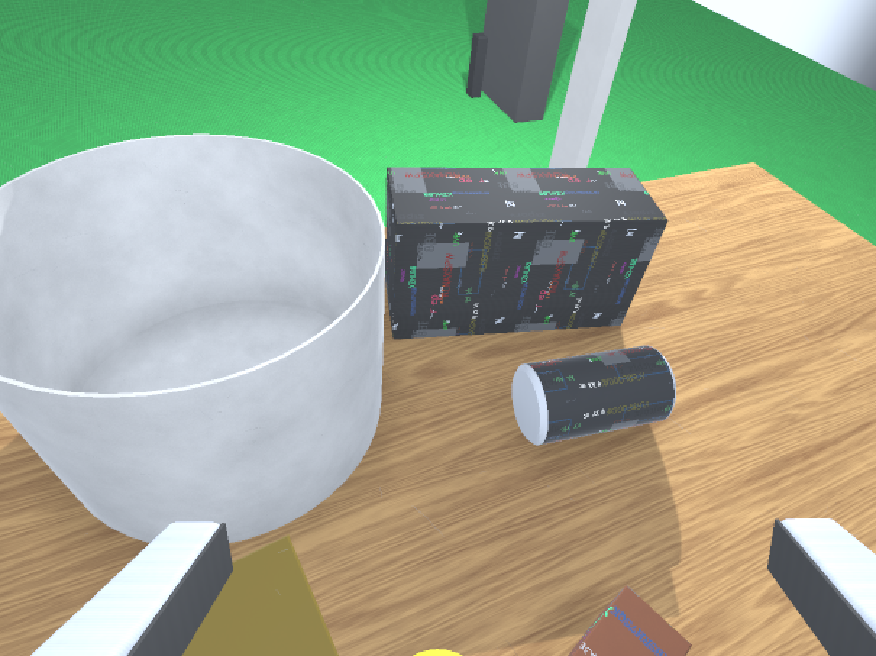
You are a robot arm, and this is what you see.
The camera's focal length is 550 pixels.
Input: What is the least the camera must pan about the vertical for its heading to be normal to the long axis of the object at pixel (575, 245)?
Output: 9°.
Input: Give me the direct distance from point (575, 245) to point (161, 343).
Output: 15in.
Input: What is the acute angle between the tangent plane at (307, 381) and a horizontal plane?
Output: 90°.
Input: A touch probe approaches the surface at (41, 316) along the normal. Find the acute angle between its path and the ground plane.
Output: 1°.
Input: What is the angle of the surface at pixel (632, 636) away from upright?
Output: 90°.
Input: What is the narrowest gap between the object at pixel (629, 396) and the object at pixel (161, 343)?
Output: 4in.
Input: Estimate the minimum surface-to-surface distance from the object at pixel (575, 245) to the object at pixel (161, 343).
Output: 1in.
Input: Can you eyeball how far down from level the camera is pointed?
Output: 46°.
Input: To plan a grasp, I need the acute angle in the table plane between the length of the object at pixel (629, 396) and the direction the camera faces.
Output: 71°.
